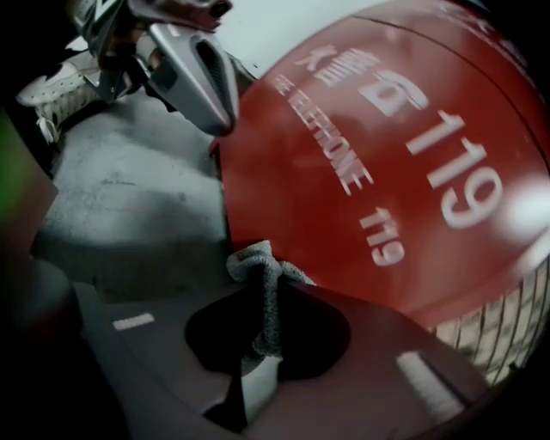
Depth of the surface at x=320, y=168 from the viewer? 89 millimeters
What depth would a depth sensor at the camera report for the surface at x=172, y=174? 168 millimeters
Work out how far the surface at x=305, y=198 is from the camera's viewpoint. 96 millimeters
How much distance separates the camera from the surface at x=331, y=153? 83 millimeters
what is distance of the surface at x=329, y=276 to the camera 80 millimeters
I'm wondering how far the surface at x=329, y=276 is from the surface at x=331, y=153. 86 millimeters
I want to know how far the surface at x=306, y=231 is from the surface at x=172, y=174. 212 millimeters
